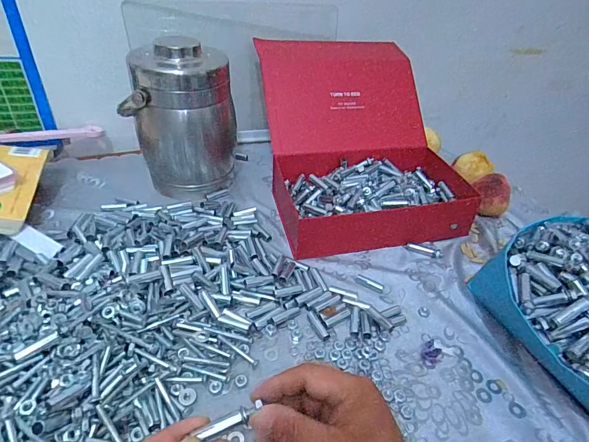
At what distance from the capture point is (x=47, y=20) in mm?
613

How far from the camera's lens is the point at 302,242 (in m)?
0.55

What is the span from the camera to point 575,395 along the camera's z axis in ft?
1.26

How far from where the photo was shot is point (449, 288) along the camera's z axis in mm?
511

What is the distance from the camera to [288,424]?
10.30 inches

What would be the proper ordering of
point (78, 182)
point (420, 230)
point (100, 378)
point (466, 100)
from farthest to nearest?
point (466, 100) → point (78, 182) → point (420, 230) → point (100, 378)

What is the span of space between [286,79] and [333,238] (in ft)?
0.98

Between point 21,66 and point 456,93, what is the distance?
100.0 centimetres

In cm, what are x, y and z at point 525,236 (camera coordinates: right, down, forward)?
(30.1, 2.0, 47.4)

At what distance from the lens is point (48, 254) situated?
498mm

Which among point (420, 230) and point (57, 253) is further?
point (420, 230)

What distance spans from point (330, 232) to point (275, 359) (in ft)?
0.69

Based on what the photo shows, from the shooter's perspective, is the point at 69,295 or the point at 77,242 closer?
the point at 69,295

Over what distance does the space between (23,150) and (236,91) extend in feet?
1.32

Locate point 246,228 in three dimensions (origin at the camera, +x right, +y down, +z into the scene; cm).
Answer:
(-7.4, 1.2, 57.8)

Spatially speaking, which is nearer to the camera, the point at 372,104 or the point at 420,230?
the point at 420,230

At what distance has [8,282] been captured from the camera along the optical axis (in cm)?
46.0

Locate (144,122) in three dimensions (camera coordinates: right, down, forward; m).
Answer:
(-0.230, -0.151, 0.582)

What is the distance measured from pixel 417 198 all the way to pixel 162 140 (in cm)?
41.8

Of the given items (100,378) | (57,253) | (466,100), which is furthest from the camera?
(466,100)

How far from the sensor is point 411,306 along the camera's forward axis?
1.609ft

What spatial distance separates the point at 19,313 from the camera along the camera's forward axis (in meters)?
0.41

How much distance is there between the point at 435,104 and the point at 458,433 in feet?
3.16
